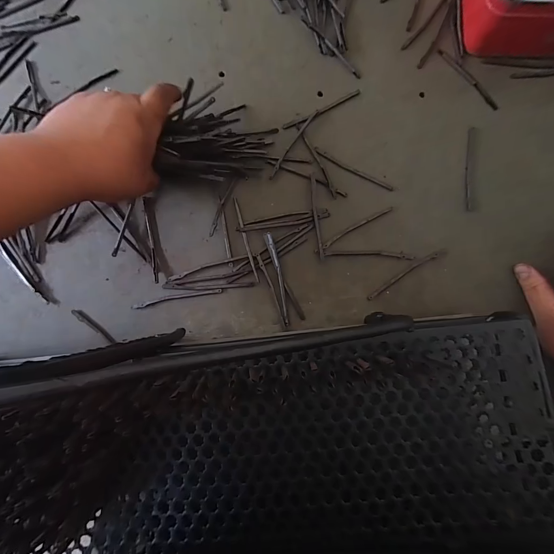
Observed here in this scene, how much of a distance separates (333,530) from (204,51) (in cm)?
48.1

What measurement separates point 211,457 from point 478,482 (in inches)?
7.39

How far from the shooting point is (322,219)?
12.42 inches

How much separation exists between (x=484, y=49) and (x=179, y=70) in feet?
1.141

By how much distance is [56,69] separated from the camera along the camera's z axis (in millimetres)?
345

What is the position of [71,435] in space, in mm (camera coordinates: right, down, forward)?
(-137, 104, 196)

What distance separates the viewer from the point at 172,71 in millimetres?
335

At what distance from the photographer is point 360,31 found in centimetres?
33.6

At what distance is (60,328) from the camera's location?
314 millimetres

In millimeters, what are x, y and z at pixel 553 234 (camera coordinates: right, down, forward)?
(284, -45, 308)

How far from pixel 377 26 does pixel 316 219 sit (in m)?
0.250

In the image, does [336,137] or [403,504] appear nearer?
[403,504]

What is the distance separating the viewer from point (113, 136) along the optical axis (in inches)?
8.87

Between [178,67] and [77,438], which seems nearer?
[77,438]

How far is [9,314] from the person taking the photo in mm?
316

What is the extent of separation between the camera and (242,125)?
32.5cm

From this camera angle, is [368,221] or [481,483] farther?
[368,221]

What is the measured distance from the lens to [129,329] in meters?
0.317

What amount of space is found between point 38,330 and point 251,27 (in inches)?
16.66

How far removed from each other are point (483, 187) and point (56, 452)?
43.9 centimetres

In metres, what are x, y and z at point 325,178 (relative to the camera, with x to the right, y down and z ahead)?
(0.052, -0.109, 0.318)
